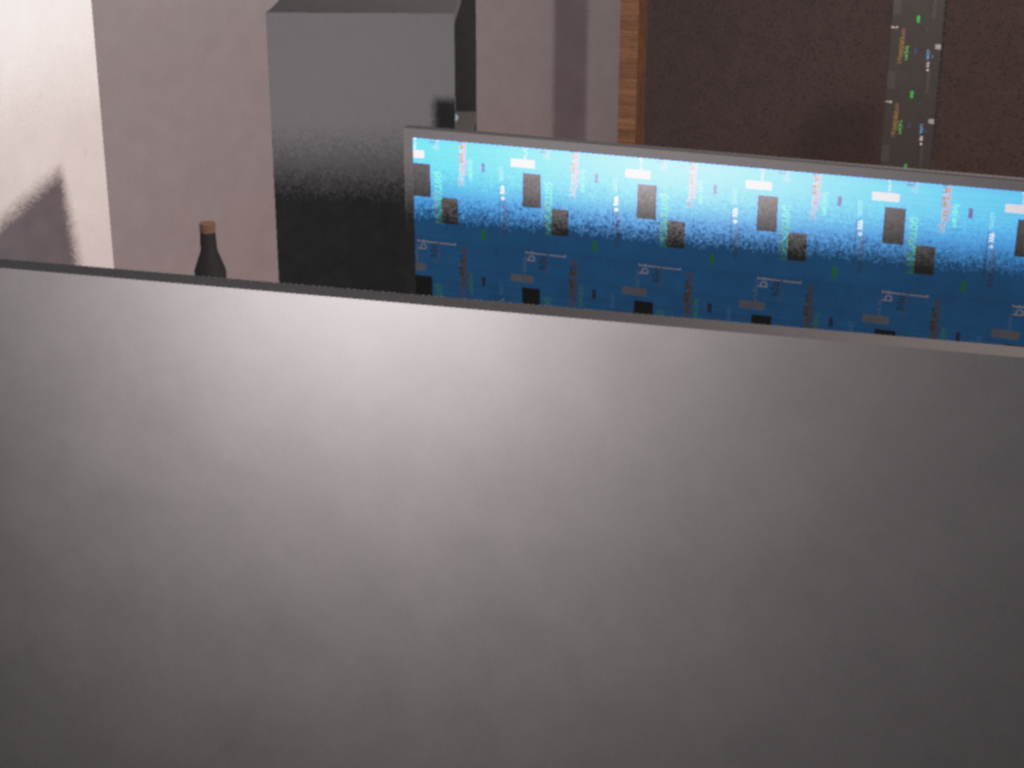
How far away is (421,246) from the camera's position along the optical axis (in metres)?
1.485

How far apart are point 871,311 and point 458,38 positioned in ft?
2.739

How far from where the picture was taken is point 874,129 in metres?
5.392

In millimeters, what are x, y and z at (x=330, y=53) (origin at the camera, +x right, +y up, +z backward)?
(-164, 298, -1528)

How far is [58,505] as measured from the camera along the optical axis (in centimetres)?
126.5

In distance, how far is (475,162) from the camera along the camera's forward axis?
143.9 cm

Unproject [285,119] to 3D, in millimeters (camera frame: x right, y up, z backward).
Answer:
(-207, 242, -1550)

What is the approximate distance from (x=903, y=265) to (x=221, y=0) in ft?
11.494

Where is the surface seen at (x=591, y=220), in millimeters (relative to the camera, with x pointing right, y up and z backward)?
(67, 137, -1419)

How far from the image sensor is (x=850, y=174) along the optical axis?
4.359 ft

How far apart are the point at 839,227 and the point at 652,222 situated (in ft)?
0.506

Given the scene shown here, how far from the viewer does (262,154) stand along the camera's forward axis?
15.658ft

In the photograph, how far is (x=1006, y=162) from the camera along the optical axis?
16.810ft

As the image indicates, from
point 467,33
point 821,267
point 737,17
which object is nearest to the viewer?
point 821,267

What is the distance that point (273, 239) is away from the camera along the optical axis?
4.881m

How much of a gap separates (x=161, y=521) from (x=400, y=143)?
1.553 ft

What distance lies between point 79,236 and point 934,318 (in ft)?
4.128

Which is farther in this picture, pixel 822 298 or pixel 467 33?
pixel 467 33

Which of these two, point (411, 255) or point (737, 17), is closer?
point (411, 255)

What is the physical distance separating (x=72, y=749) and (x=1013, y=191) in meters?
0.852

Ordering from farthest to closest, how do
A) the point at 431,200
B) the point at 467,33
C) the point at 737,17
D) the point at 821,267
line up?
1. the point at 737,17
2. the point at 467,33
3. the point at 431,200
4. the point at 821,267

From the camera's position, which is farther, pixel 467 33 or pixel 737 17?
pixel 737 17

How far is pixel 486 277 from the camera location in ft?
4.830
